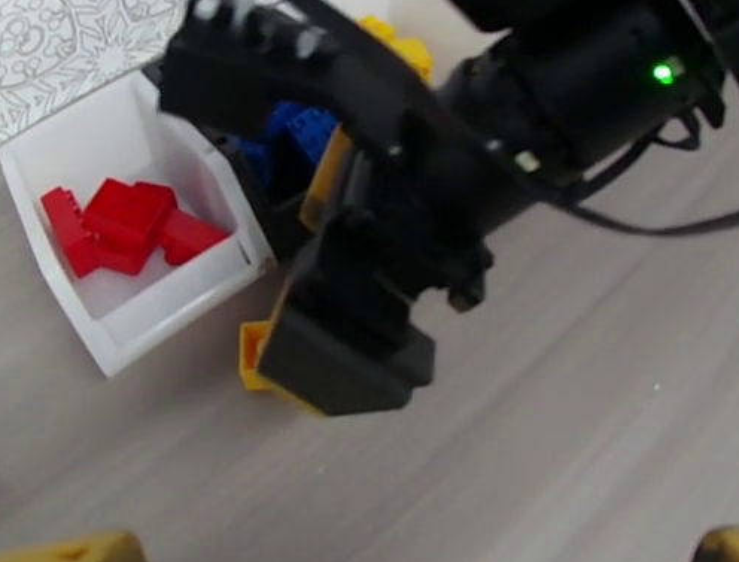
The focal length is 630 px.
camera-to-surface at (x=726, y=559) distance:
3.1 inches
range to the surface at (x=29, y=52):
19.3 inches
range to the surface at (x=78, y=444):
12.5 inches
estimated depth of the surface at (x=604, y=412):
12.7 inches
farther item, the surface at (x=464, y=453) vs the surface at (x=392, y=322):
The surface at (x=464, y=453)
